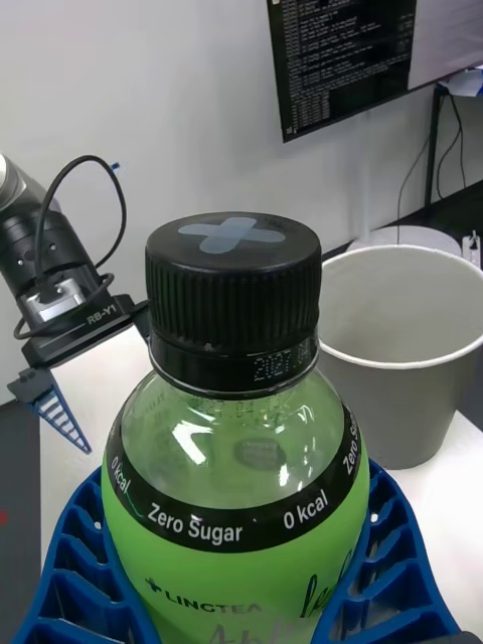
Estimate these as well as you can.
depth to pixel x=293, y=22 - 1.26 meters
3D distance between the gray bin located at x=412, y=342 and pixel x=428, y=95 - 1.93 meters
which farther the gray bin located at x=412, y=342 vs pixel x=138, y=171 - Pixel x=138, y=171
